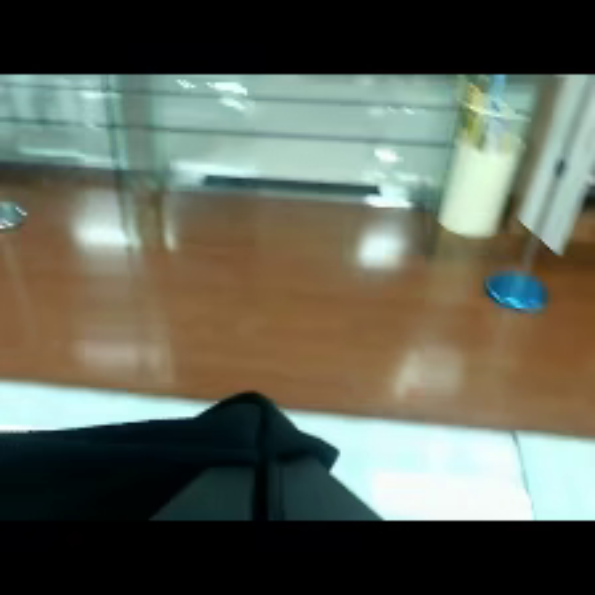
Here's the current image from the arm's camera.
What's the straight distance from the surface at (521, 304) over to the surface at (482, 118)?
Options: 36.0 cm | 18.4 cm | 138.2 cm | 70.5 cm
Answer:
36.0 cm
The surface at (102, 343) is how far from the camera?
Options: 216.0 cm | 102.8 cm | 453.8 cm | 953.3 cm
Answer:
102.8 cm
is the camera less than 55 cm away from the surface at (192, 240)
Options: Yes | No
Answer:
No
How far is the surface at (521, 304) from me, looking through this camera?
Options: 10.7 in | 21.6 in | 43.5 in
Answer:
43.5 in
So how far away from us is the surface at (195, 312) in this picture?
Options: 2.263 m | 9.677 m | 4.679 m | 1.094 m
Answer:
1.094 m
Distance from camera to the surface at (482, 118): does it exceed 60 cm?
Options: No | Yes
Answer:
Yes
